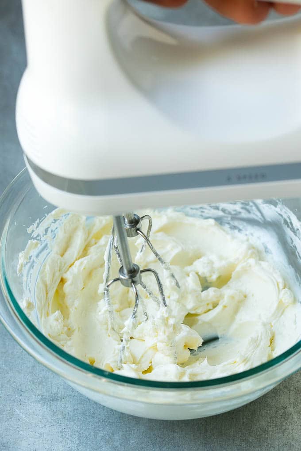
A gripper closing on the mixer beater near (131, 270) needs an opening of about 55mm.
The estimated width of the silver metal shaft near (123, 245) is 7mm.
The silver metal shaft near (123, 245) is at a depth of 592mm.
